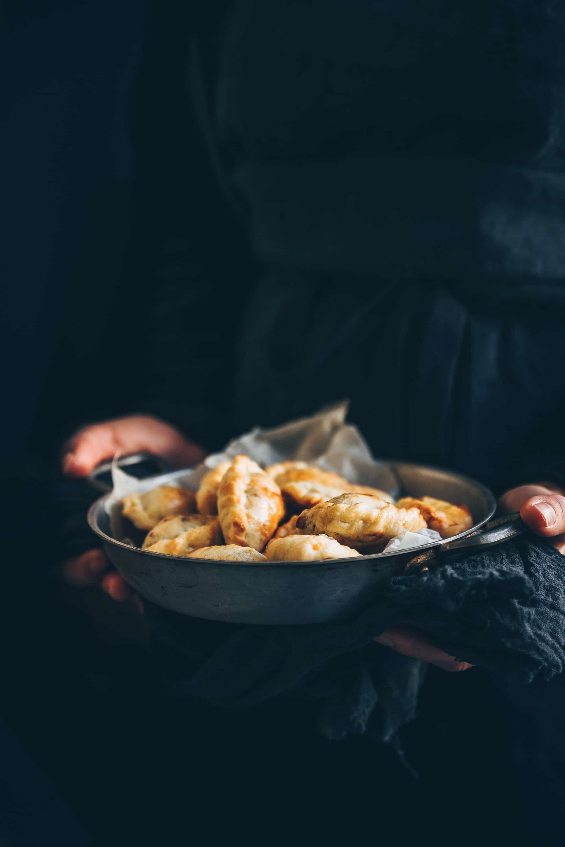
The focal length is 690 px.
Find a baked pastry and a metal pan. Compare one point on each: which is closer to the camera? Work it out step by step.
Baked pastry: pixel (359, 521), depth ≈ 42.7 cm
Metal pan: pixel (301, 578), depth ≈ 37.3 cm
Depths: 37.3 < 42.7
Closer: metal pan
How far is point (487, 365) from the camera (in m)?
0.590
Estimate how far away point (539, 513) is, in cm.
41.3
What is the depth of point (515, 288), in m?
0.572
